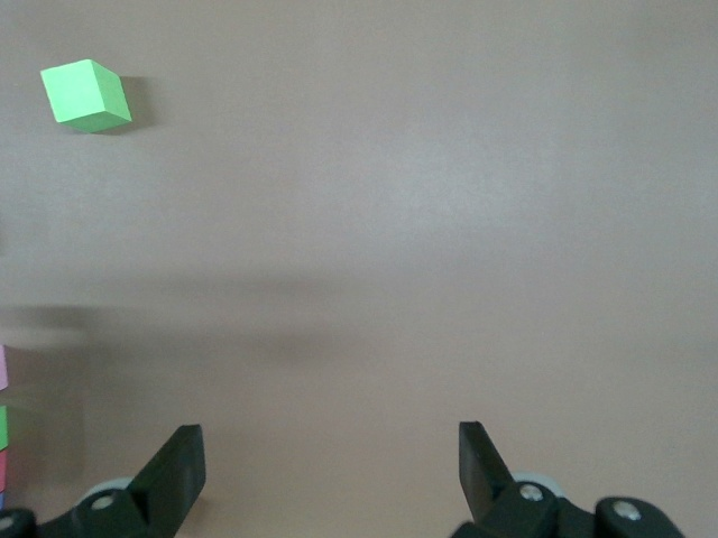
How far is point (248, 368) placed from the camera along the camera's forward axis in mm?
598

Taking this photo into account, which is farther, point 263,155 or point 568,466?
point 568,466

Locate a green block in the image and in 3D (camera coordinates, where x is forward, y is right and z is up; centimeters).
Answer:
(85, 94), at (50.9, -32.7, 20.9)

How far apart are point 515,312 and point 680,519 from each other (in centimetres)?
39.1

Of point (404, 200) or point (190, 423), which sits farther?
point (190, 423)

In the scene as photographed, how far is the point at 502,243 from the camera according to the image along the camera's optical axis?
57.4 centimetres

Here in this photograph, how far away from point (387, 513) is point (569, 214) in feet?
1.60

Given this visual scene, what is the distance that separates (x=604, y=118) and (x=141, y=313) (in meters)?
0.66

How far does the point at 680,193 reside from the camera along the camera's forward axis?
563 millimetres

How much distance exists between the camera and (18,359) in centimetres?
60.0

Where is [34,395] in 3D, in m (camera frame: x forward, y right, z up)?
(0.606, -0.462, -0.176)

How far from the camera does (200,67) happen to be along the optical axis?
0.55 m

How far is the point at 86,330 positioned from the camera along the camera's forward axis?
594mm

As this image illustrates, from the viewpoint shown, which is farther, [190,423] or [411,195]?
[190,423]

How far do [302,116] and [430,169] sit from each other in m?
0.18

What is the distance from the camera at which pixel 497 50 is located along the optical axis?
0.55m

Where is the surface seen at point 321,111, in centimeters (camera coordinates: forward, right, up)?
(55.6, -5.2, 20.5)

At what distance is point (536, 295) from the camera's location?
1.908 feet
